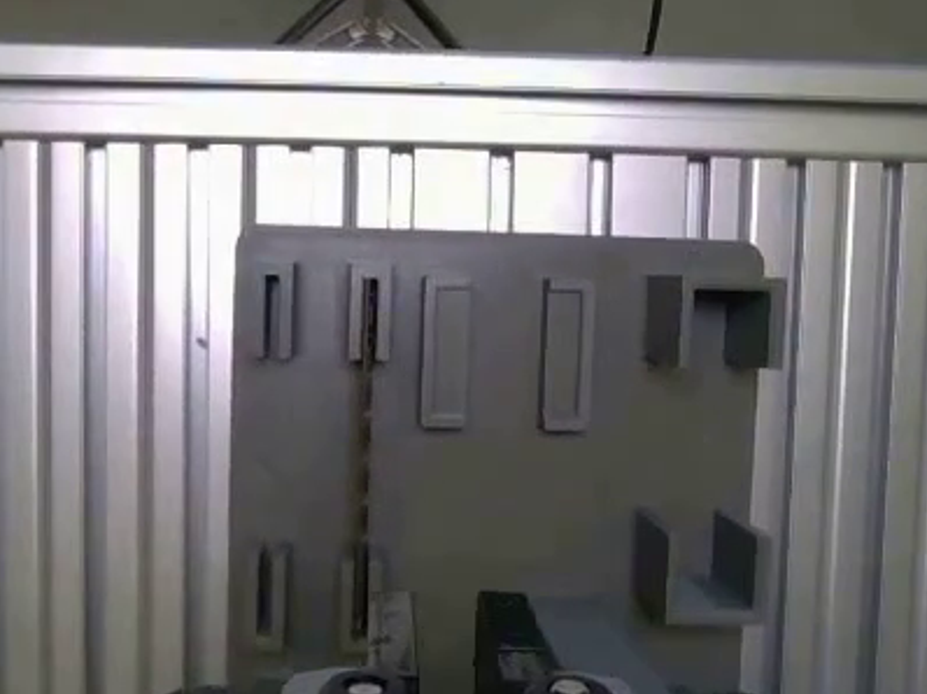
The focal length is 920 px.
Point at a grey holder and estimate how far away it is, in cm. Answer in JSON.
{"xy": [723, 597], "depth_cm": 34.5}
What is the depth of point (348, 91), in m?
0.358
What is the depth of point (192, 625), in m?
0.368
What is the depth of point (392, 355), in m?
0.355
